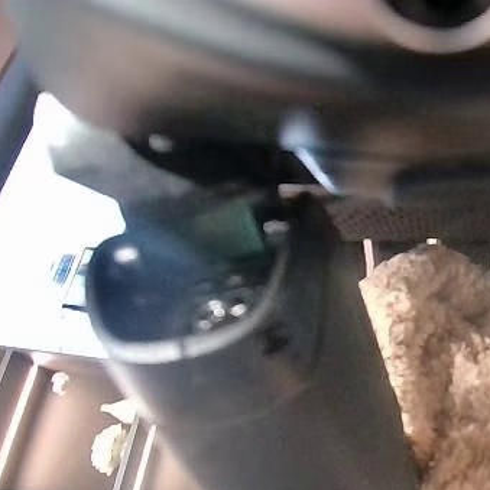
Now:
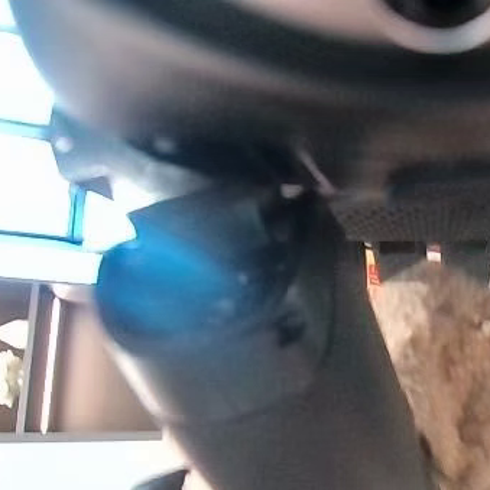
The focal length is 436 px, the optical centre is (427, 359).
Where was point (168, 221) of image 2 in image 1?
moved
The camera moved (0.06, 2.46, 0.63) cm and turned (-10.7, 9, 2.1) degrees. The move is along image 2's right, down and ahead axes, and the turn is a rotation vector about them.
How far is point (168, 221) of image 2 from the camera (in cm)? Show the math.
Same point in image 1: it moved, so can't triangulate
Depth by eye ≈ 5.7 cm
